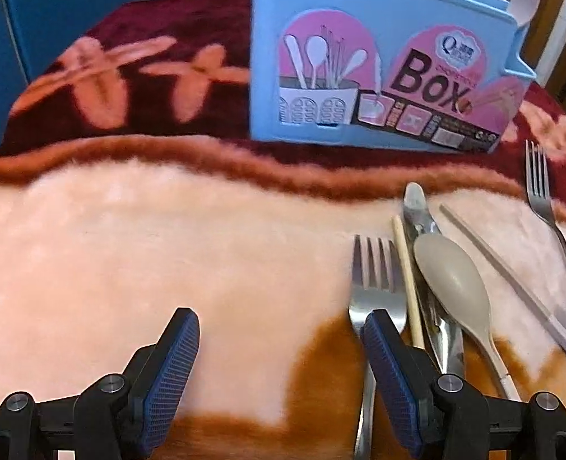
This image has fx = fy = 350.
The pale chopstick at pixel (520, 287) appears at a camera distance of 5.8 in.
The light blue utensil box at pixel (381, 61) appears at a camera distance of 6.3 in.
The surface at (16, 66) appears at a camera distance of 17.3 in.
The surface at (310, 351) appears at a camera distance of 5.1 in.
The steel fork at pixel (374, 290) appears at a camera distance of 5.4 in.
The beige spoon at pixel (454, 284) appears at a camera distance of 5.5 in.
